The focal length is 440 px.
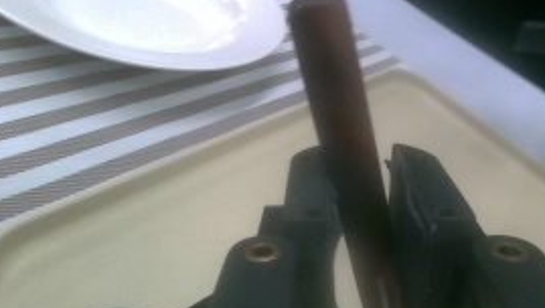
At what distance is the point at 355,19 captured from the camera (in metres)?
0.496

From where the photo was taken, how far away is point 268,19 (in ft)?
1.139

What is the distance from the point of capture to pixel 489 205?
1.032ft

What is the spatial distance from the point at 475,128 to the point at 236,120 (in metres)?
0.229

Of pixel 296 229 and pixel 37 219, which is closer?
pixel 296 229

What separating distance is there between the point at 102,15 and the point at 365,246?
29.5 cm

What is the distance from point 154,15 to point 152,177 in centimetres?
16.6

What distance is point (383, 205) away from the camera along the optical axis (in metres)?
0.083

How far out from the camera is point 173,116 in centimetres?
27.7

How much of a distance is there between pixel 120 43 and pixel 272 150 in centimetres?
12.3

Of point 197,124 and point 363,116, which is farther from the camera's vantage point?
point 197,124

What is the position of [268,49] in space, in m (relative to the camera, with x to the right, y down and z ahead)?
(-0.002, -0.072, 0.307)

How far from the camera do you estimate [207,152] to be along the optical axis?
0.252m

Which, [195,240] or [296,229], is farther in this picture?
[195,240]

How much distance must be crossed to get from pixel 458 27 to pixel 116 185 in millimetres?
647

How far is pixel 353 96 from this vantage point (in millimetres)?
70

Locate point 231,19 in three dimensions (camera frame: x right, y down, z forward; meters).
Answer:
(-0.031, -0.107, 0.355)

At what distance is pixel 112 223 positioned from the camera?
20.9 centimetres

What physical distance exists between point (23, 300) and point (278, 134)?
168 millimetres

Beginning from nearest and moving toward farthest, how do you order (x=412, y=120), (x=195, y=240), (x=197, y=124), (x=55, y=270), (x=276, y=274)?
(x=276, y=274) → (x=55, y=270) → (x=195, y=240) → (x=197, y=124) → (x=412, y=120)

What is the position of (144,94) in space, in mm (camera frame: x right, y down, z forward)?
(-79, -37, 284)

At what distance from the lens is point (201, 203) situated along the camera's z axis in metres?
0.233

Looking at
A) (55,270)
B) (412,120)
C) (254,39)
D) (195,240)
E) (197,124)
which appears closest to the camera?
(55,270)
